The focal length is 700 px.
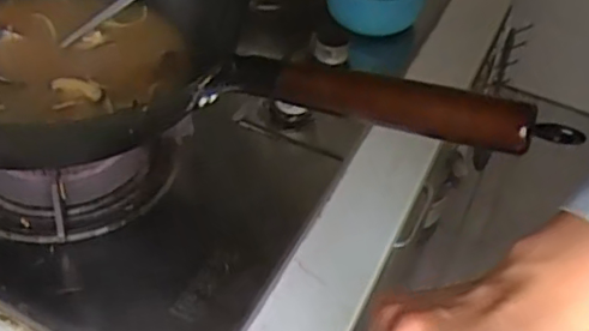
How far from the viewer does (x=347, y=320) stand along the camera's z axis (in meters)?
0.548

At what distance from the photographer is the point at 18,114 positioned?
0.526 metres

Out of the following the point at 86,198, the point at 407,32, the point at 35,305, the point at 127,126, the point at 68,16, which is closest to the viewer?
the point at 127,126

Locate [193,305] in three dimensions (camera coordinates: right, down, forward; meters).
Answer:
(-0.075, 0.104, 0.519)

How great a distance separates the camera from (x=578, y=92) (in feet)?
6.098

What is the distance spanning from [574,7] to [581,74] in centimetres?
23.9

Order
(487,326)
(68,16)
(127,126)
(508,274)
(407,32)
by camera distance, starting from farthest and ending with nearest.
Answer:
(407,32)
(68,16)
(127,126)
(508,274)
(487,326)

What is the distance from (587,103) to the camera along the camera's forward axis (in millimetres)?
1912

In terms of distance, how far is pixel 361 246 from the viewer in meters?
0.600

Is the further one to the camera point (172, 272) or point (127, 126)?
point (172, 272)

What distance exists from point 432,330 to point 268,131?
0.403m

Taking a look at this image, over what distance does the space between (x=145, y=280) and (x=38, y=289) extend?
0.265 feet

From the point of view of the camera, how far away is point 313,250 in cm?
58.2

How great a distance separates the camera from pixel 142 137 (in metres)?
0.472

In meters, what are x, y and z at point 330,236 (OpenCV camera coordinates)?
(0.030, 0.060, 0.598)

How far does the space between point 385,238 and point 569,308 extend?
280 mm

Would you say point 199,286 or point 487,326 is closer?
point 487,326

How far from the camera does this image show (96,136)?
1.454ft

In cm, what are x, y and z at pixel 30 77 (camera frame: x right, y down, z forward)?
(-22.1, -7.4, 56.6)

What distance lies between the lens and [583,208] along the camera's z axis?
0.357 meters

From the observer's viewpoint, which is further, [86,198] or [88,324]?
[86,198]

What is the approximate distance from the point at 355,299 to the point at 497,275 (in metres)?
0.226

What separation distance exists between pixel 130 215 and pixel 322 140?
204mm
